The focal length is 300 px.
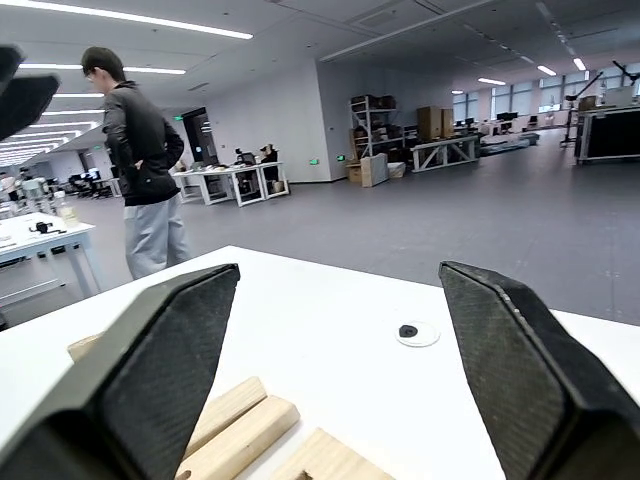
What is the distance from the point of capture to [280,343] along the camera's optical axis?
440mm

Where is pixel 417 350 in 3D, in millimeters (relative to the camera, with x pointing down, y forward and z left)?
(121, 383, -108)

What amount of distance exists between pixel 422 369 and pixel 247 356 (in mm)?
234

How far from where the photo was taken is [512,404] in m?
0.06

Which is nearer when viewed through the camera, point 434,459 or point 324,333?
point 434,459

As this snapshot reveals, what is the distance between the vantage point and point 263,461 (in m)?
0.28

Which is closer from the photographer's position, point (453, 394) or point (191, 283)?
point (191, 283)

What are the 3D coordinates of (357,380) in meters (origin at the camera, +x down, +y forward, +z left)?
(0.145, 0.351, -0.030)

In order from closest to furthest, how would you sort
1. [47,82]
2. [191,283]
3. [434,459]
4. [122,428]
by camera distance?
[122,428], [191,283], [47,82], [434,459]

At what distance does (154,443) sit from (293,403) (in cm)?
30.4

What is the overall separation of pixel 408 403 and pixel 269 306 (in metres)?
0.31

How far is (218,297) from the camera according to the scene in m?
0.09

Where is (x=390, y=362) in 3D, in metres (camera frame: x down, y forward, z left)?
(0.132, 0.371, -0.072)

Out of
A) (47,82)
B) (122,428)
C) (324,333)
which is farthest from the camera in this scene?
(324,333)

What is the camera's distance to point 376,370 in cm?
36.2

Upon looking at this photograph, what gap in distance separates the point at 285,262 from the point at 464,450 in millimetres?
554

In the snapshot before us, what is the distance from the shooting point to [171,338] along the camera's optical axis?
0.214 ft

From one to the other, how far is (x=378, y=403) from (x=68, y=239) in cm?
165.8

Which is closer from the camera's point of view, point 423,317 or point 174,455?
point 174,455

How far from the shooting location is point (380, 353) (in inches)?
15.34

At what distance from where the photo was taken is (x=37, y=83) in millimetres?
154

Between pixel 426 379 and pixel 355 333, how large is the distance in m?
0.12

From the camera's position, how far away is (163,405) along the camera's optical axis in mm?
62
